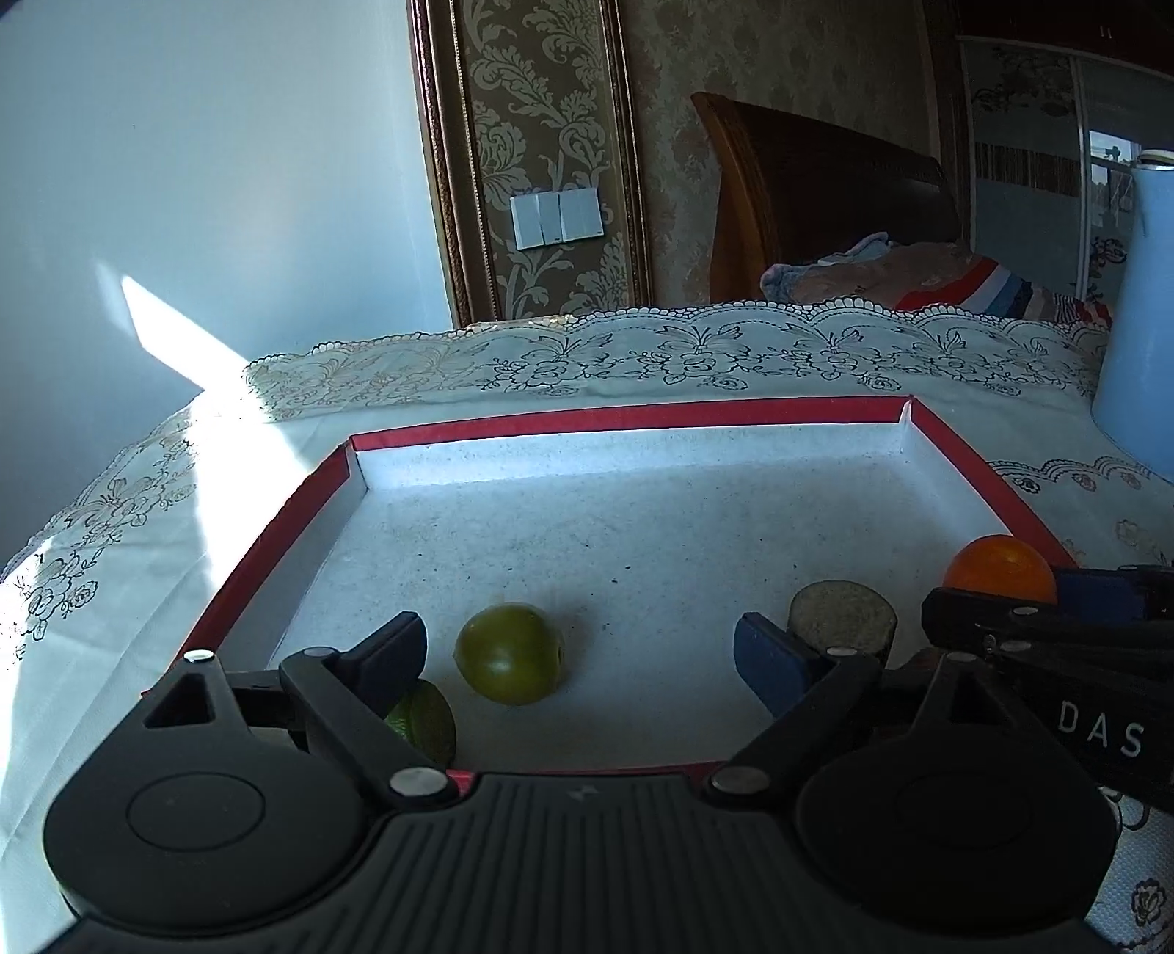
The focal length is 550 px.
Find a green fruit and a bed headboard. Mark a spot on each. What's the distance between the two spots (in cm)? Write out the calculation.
Green fruit: pixel (507, 654), depth ≈ 15.7 cm
Bed headboard: pixel (805, 187), depth ≈ 111.7 cm
Offset across the image ≈ 97.1 cm
Depth offset = 111.7 − 15.7 = 96.0 cm
Straight-line distance = √(offset across the image² + depth offset²) = √(97.1² + 96.0²) = 136.5 cm
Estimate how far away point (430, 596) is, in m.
0.22
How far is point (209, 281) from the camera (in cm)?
61.2
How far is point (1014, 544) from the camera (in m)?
0.14
